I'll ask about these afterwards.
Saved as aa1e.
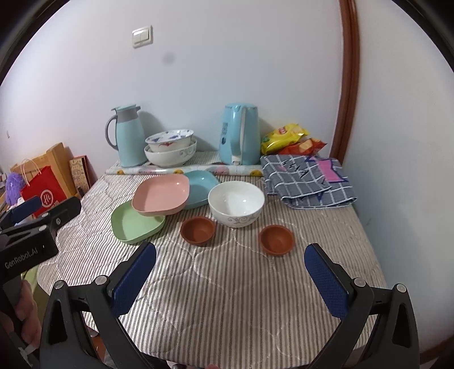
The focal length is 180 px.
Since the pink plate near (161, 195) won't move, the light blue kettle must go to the left in the image to meet it.
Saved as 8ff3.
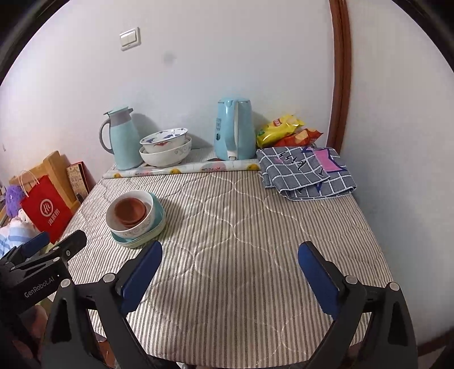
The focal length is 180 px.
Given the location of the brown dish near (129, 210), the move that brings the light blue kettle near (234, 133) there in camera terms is 0.242 m to the left, 0.206 m down and 0.112 m back.
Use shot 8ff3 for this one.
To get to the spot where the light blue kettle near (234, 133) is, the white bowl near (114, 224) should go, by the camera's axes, 0.265 m to the right, 0.235 m up and 0.150 m forward.
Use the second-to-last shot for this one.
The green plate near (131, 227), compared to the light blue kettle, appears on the left side in the image.
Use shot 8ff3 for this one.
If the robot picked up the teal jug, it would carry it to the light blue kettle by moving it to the right in the frame.
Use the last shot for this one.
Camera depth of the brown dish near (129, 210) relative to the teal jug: closer.
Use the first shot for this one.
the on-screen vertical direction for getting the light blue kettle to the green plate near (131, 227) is down
